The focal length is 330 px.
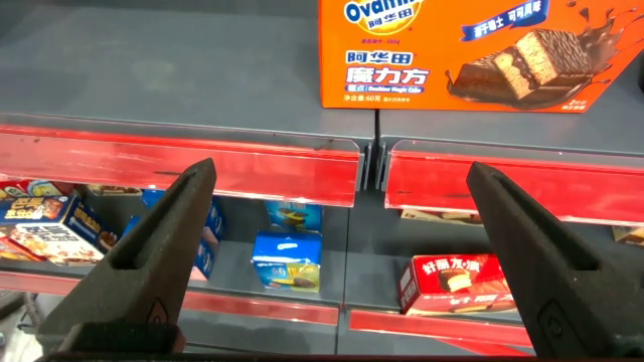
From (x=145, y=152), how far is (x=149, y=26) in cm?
13.0

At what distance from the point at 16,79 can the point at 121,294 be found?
27.6cm

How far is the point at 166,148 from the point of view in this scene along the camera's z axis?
213 millimetres

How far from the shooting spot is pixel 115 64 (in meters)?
0.252

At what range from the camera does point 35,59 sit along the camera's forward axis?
258mm

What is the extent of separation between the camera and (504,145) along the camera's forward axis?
20.2 cm

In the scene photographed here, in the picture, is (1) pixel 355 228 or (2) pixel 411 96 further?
(1) pixel 355 228

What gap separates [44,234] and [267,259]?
0.338 meters

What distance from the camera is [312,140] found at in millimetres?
211

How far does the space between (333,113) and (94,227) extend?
1.600 feet

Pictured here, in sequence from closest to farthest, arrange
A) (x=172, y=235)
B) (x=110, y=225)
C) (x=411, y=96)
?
(x=172, y=235)
(x=411, y=96)
(x=110, y=225)

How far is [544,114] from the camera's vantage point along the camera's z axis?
0.215 m

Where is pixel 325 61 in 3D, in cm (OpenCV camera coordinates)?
(0.3, -6.9, 19.3)

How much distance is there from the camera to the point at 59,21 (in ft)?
0.929

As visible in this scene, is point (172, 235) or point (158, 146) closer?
point (172, 235)

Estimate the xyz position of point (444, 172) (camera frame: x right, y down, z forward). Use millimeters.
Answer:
(77, -5, 203)

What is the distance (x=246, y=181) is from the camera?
0.725ft

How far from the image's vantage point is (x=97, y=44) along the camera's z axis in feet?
0.871

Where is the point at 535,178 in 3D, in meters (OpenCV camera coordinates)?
(0.132, -0.001, 0.199)

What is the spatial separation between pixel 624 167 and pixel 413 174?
0.399ft

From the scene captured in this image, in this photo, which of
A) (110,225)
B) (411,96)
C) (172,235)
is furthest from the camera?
(110,225)

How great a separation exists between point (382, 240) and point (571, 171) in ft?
1.405

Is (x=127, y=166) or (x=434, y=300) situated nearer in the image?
(x=127, y=166)
